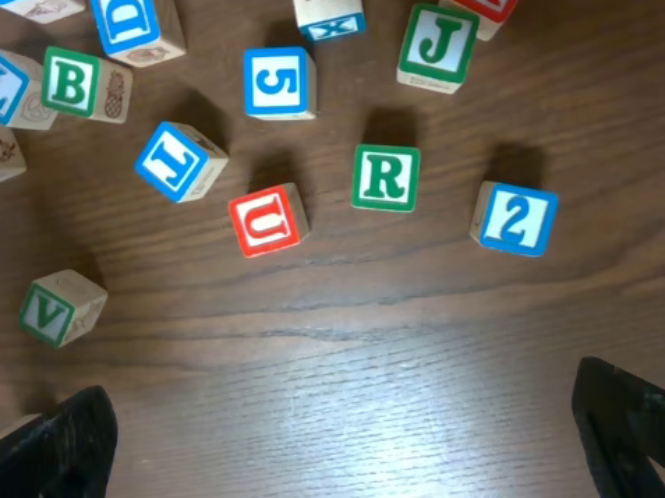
Wiping the photo from its right edge toward its left edge, which gets reached sooner, the green picture cube @ column 385, row 163 or the cropped cube @ column 280, row 67?
Answer: the green picture cube
To shrink the gap between the green picture cube @ column 385, row 163 and the cropped cube @ column 280, row 67, which way in the picture should the green picture cube @ column 385, row 163 be slid, right or left?
Answer: left
